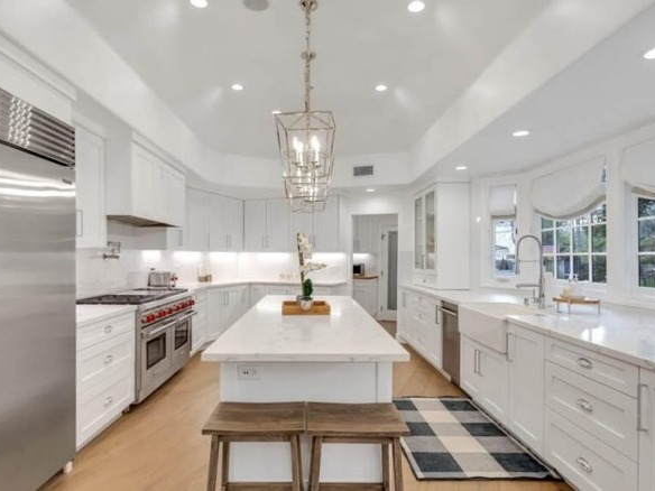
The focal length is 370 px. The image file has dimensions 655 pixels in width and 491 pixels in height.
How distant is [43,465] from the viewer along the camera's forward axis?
198 centimetres

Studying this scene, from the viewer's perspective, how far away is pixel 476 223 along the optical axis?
4.77m

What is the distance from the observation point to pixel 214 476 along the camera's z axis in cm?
157

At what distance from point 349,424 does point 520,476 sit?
148 centimetres

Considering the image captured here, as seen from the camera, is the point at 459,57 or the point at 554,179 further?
the point at 554,179

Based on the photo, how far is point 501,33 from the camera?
2.52 meters

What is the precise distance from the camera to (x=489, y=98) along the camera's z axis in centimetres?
293

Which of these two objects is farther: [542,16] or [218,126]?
[218,126]

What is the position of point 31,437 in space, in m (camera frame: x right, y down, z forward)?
(-1.54, 1.00, 1.89)

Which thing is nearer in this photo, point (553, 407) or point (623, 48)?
point (623, 48)

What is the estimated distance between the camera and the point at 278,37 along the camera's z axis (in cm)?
270

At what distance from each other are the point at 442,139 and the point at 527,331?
224cm

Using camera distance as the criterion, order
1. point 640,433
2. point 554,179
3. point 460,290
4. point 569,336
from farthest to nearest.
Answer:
point 460,290 → point 554,179 → point 569,336 → point 640,433

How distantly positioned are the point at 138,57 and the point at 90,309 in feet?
6.66

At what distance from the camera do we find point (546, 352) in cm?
239

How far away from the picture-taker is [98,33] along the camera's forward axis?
2604mm

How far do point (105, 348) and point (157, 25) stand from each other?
235 centimetres

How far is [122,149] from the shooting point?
11.0 ft

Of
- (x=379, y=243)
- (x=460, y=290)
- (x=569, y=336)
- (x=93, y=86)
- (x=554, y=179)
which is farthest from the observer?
(x=379, y=243)

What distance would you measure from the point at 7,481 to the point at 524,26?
3.83 metres

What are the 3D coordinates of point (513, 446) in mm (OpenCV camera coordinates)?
(1321, 1437, 2699)

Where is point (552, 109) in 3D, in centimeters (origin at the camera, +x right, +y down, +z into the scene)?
(153, -93, 260)

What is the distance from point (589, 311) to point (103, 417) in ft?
12.6
